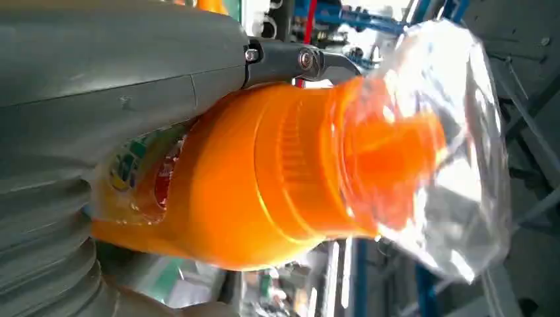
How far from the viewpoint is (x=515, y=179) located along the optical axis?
2.608 m

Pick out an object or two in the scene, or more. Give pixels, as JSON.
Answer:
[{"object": "bottle", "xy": [277, 178]}]
